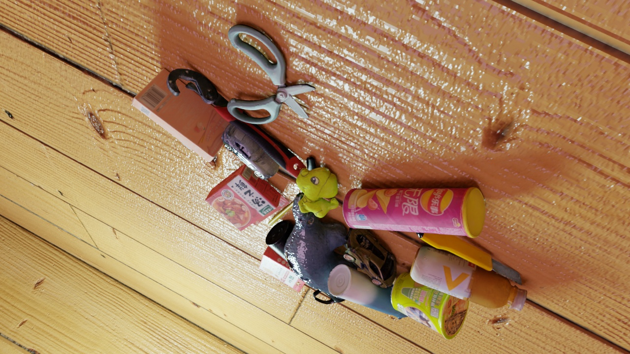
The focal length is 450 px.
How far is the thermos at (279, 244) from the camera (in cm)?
103.9
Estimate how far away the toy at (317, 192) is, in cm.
78.9
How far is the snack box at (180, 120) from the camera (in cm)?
76.4
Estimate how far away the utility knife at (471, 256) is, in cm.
73.9
